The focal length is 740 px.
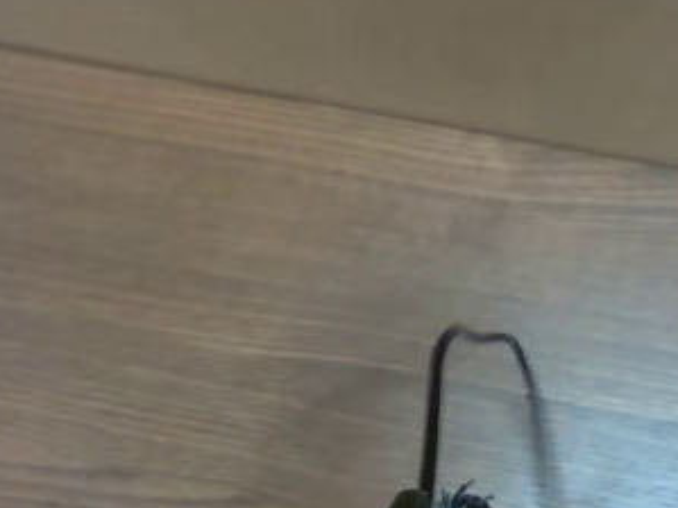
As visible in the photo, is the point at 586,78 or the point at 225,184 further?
the point at 225,184

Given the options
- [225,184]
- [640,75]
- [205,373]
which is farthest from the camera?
[225,184]

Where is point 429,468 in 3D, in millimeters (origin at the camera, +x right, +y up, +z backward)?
(52, -123, -417)

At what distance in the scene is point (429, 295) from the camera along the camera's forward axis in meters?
0.454

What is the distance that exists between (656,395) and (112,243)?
0.352 meters

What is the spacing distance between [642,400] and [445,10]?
0.249 metres

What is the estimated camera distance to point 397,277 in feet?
1.513

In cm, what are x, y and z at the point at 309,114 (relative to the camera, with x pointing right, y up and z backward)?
(-1.8, 9.4, -51.1)

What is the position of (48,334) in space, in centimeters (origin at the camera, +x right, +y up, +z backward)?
(-17.5, -5.0, -48.1)

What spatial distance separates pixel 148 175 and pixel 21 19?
0.136 metres

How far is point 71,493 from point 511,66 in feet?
1.153

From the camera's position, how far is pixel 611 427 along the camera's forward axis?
0.410 metres

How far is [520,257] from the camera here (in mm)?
454

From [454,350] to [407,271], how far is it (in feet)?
0.193

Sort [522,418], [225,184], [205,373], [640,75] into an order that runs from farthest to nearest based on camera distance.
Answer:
[225,184], [205,373], [522,418], [640,75]

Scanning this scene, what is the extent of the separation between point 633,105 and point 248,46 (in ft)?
0.787

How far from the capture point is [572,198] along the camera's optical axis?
1.517 feet

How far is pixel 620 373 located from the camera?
0.420 m

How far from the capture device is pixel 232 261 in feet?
1.578

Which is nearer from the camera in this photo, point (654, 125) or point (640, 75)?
point (640, 75)

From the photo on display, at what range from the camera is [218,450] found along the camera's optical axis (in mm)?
440

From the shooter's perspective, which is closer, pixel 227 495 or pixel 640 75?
pixel 640 75

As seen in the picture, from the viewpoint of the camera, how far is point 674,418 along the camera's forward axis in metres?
0.405
